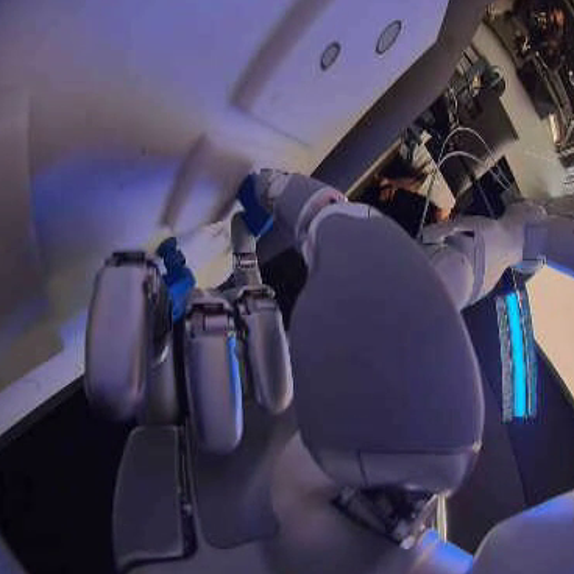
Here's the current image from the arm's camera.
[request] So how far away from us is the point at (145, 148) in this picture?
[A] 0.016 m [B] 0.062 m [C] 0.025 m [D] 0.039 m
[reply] B
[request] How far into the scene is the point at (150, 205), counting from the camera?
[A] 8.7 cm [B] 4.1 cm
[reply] A
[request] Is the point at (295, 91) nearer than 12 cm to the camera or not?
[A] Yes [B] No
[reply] A
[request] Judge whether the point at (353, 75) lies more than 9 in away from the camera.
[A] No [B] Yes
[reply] A
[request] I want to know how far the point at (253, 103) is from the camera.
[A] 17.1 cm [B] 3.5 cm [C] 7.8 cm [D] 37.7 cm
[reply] C
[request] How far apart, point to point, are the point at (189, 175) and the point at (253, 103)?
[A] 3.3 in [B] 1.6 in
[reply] B
